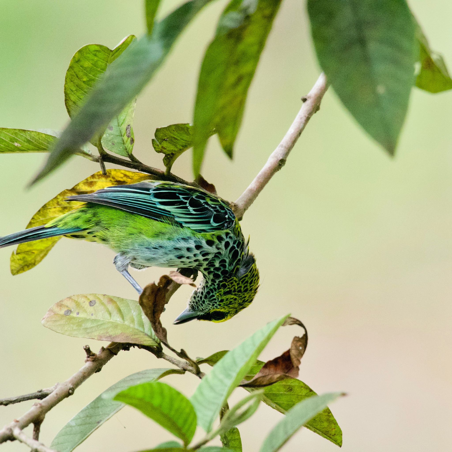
Which of the two, the yellow leaf at pixel (62, 207) or the curled dry leaf at pixel (161, 298), is further from the camera?
the yellow leaf
Need to know how long the green leaf at pixel (290, 399) is before moving on.
It's 5.3 centimetres long.
Would you mind estimating how wide the curled dry leaf at pixel (161, 298) is?
About 1.0 centimetres, judging by the image.
